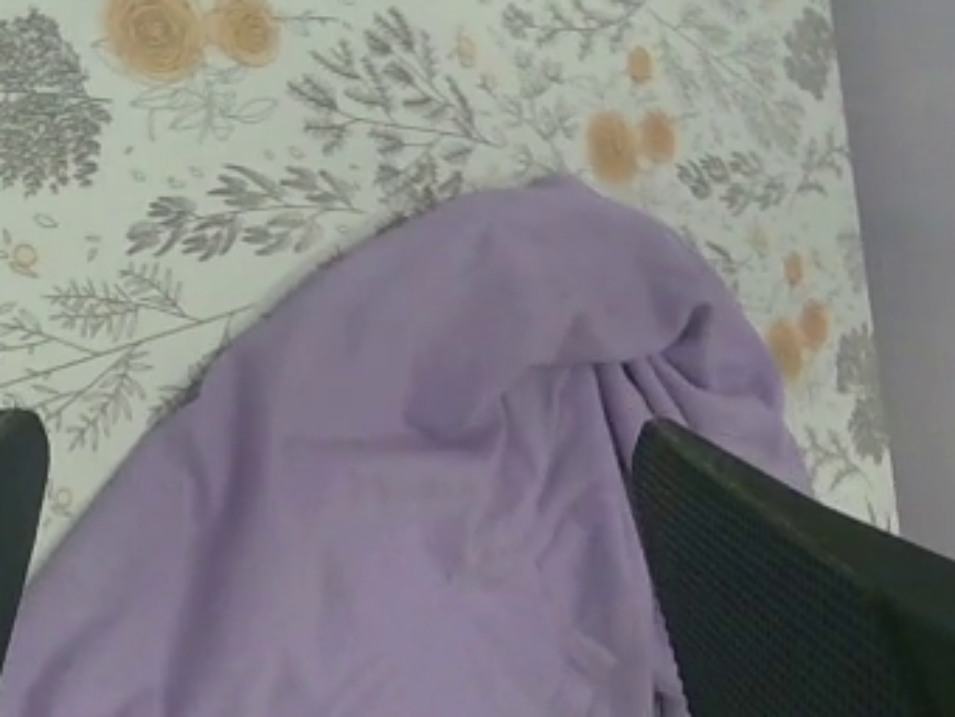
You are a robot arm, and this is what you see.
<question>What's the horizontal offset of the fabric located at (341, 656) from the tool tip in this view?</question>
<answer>right: 0.001 meters</answer>
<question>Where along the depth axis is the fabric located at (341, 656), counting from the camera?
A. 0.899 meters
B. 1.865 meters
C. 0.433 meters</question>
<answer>C</answer>
